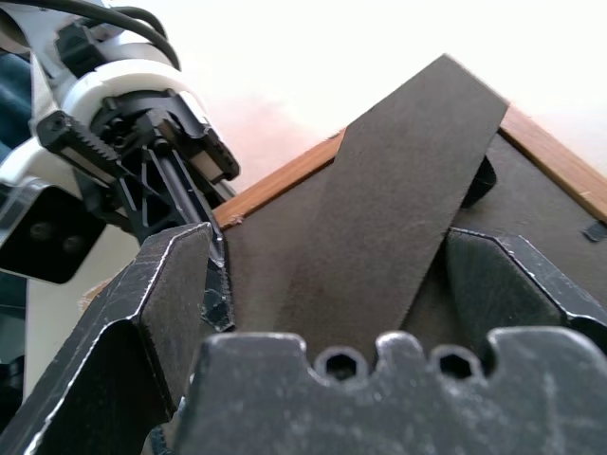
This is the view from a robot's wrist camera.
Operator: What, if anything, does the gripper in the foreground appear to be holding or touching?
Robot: A flat, dark grey panel is positioned between the gripper's jaws, although it is unclear whether they are touching it.
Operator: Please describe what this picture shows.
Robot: The picture shows a close view past dark gripper jaws toward a flat, dark grey panel above a dark surface with a light brown edge, with a white and black robot arm at the left.
Operator: Estimate depth: the spot seen at (398, 199).
Robot: Approximately 10.6 cm.
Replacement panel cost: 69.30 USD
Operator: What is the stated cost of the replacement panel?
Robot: 69.30 USD
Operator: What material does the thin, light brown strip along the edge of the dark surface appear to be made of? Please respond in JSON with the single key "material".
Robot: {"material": "wood"}
